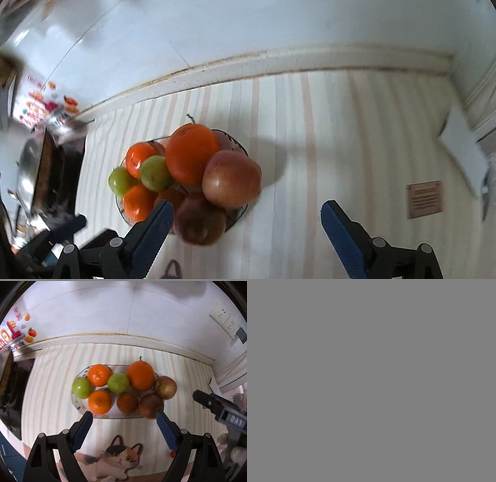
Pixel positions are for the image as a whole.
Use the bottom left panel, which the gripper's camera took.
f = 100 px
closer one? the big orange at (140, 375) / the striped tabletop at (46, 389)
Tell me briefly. The big orange, I think.
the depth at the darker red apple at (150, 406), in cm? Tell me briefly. Depth: 21 cm.
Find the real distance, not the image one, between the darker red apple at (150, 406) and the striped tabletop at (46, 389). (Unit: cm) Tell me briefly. Straight line: 36 cm.
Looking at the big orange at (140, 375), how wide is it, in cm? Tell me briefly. Looks like 7 cm.
